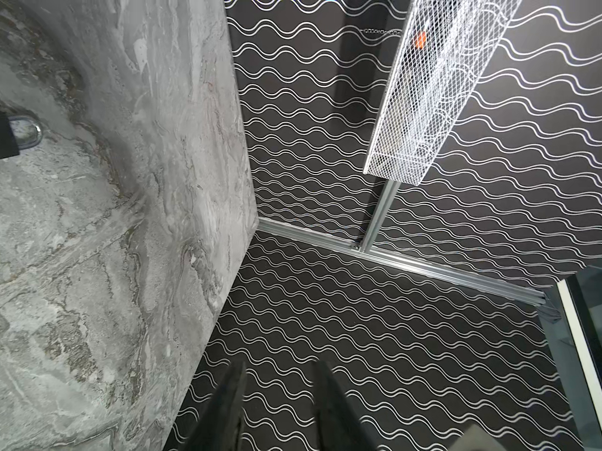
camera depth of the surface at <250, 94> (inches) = 23
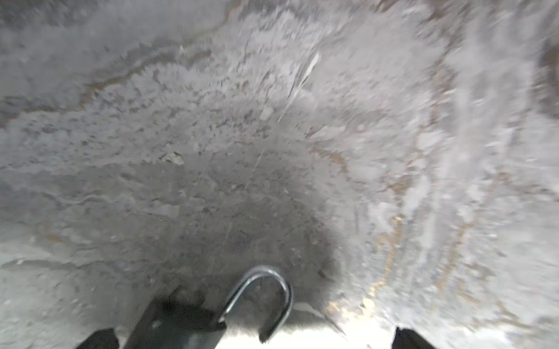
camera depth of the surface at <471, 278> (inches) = 5
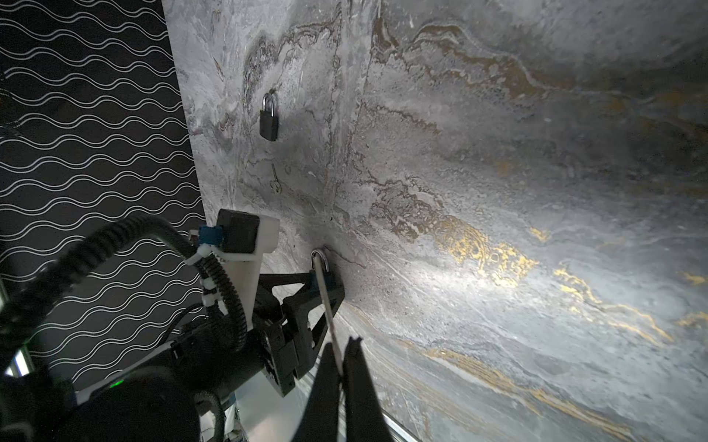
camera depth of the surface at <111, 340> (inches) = 24
